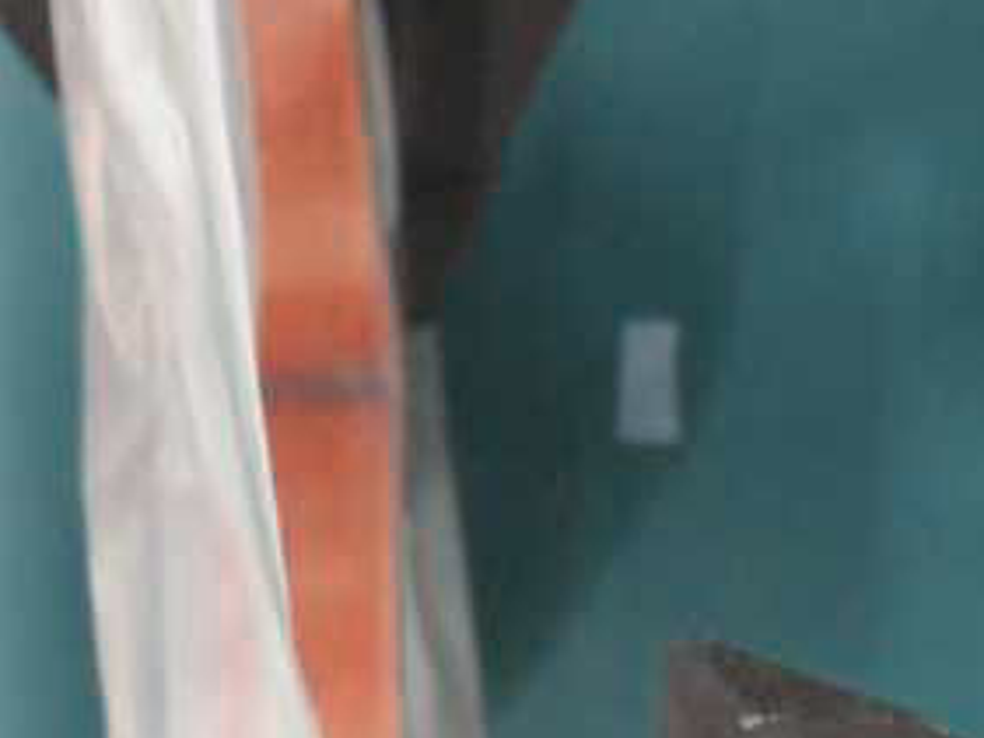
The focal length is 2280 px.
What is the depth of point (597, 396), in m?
0.347
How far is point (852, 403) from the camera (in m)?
0.345
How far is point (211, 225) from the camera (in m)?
0.172
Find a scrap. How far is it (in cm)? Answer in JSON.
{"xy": [642, 382], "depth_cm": 34.6}
